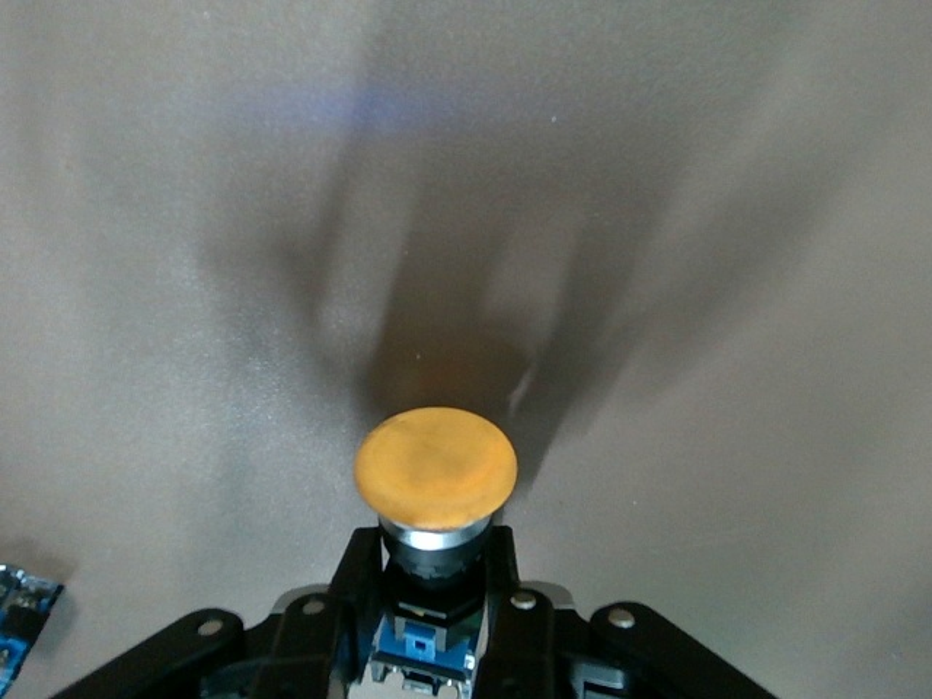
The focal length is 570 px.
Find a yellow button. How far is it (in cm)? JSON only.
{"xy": [434, 466], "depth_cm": 13.0}
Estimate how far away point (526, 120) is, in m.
0.116
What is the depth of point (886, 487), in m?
0.183
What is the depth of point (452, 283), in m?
0.133
